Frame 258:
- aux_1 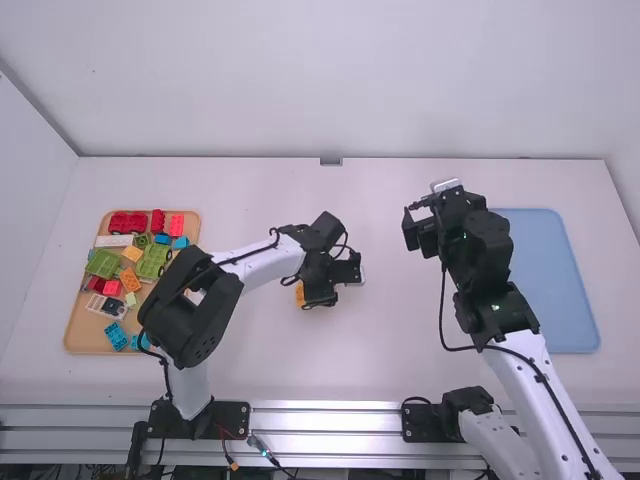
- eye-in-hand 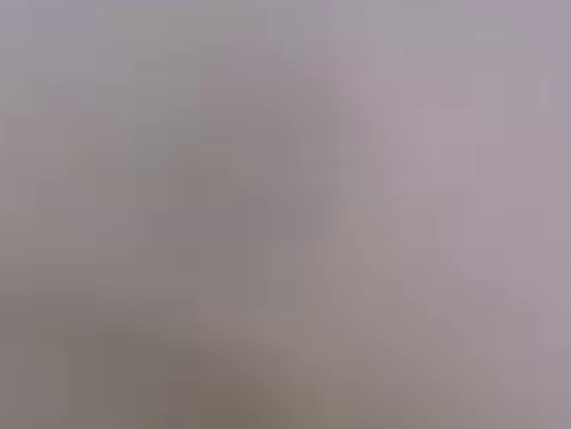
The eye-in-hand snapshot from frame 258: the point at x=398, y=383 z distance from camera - 13 centimeters
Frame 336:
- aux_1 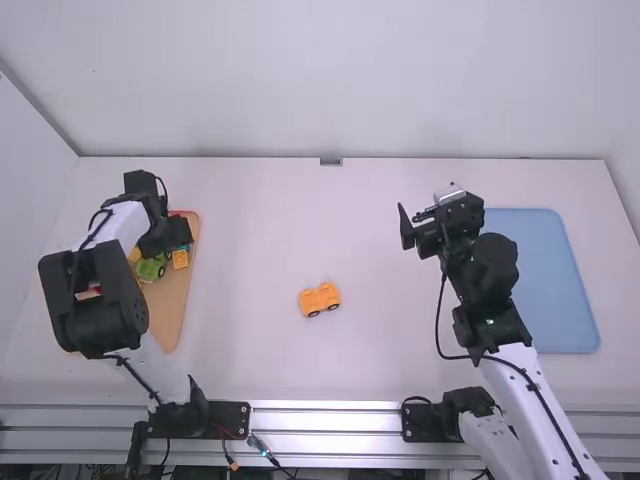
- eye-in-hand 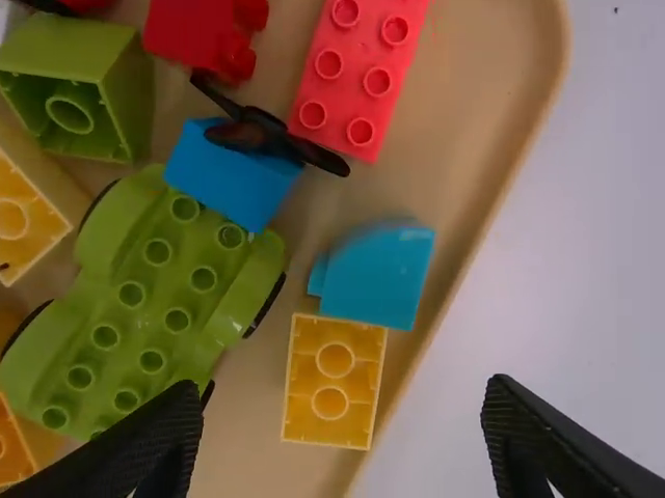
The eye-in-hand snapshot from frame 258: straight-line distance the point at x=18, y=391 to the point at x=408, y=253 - 6 centimeters
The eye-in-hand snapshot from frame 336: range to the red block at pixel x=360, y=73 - 13 centimeters
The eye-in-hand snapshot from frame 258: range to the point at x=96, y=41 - 12 centimeters
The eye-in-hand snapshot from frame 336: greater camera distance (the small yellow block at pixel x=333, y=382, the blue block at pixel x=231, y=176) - The small yellow block
